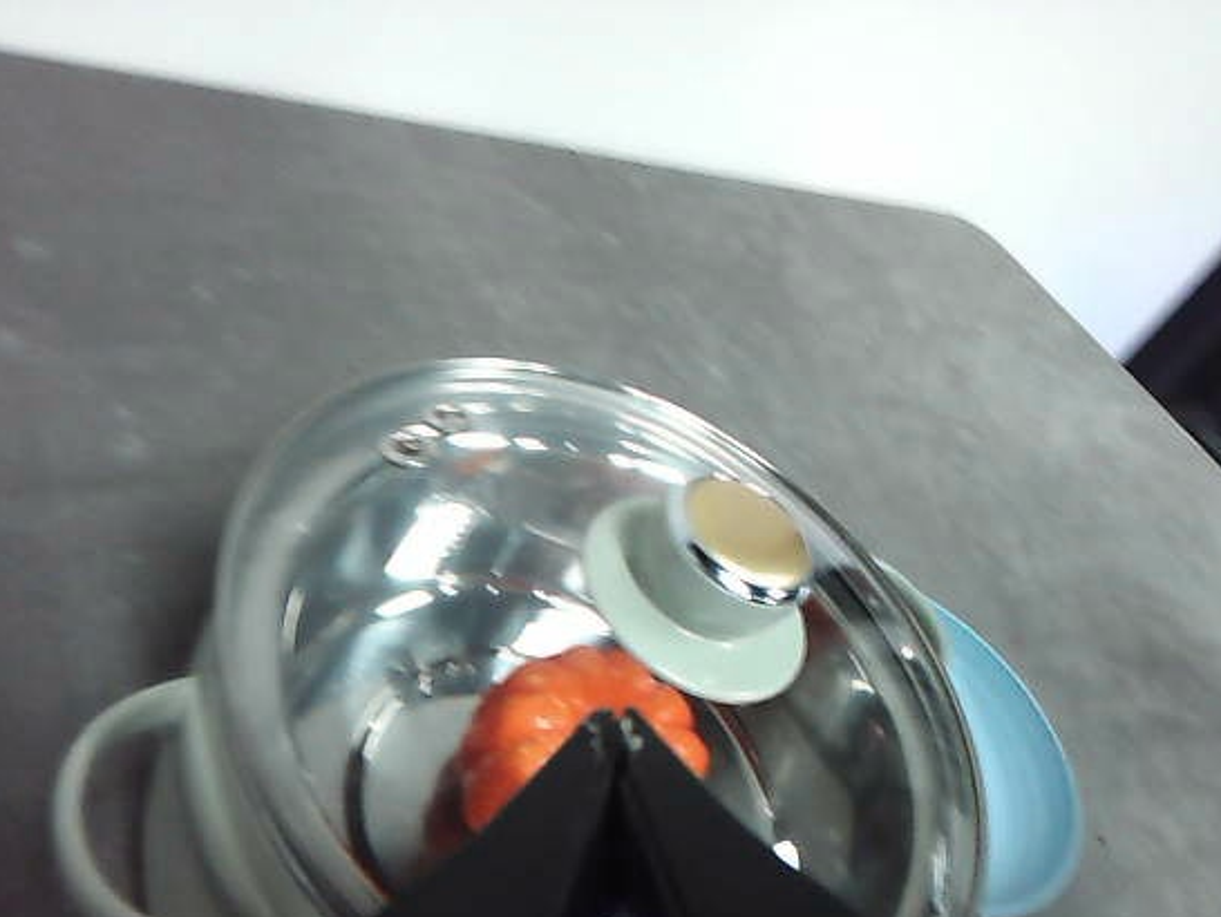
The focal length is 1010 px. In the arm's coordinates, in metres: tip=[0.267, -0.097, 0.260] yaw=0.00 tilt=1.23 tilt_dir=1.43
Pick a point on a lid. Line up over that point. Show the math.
Lid: pixel (551, 604)
Going straight down, the gripper lands: below the image
Gap right in the image ≈ 0.040 m
Gap up in the image ≈ 0.190 m
Image right, in the arm's axes = (cos(yaw), sin(yaw)) = (cos(0.00), sin(0.00)) = (1.000, 0.000)
Image up, in the arm's axes = (-sin(yaw), cos(yaw)) = (0.000, 1.000)
Move = gap right × image right + gap up × image up = 0.040 × (1.000, 0.000) + 0.190 × (0.000, 1.000) = (0.040, 0.190) m
Target = tip + move = (0.267, -0.097) + (0.040, 0.190) = (0.307, 0.093) m
Distance to move = √(0.040² + 0.190²) = 0.194 m
Lined up before moving (within 0.02 m)? 0.194 ≥ 0.02, so no
